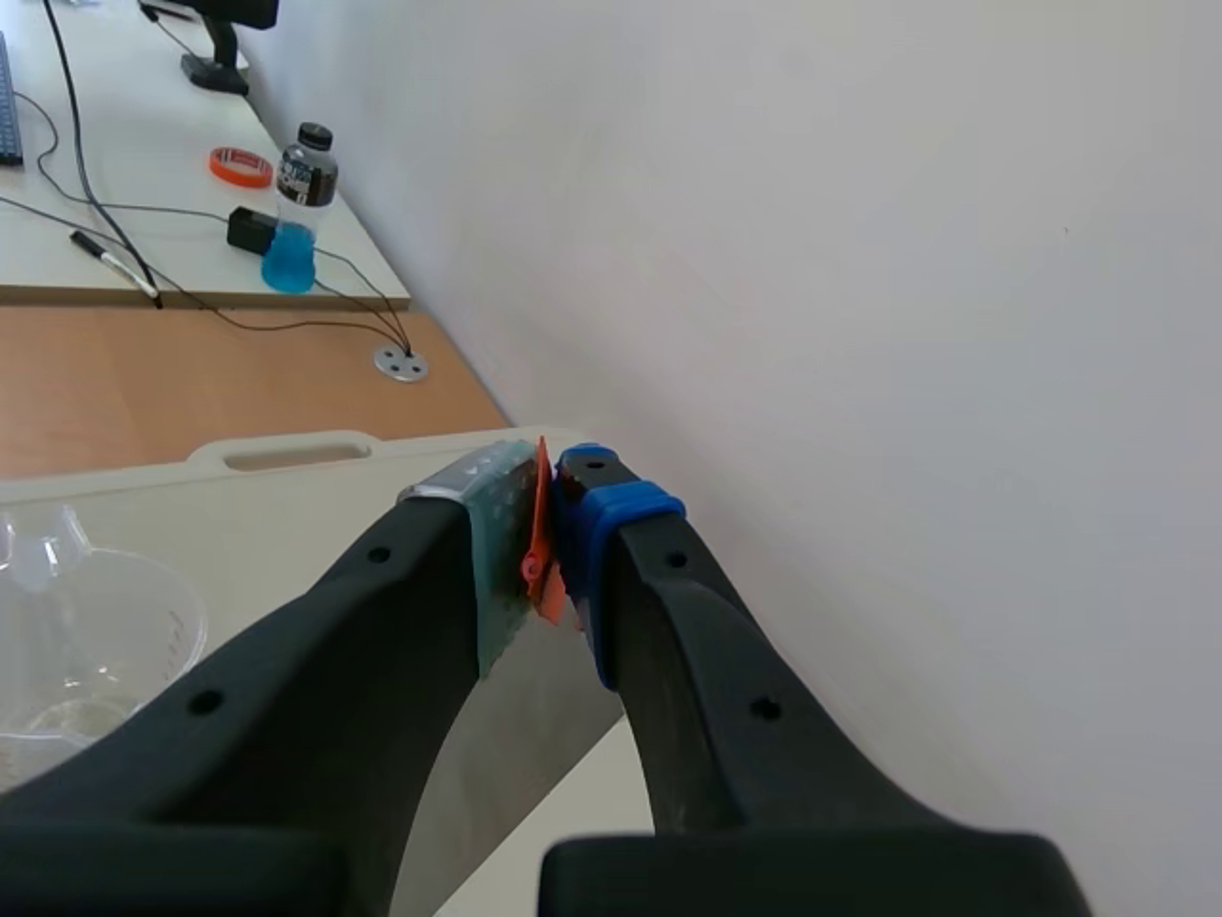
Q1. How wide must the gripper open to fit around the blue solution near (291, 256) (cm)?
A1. ~6.4 cm

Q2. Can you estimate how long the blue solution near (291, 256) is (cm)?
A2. ~9.3 cm

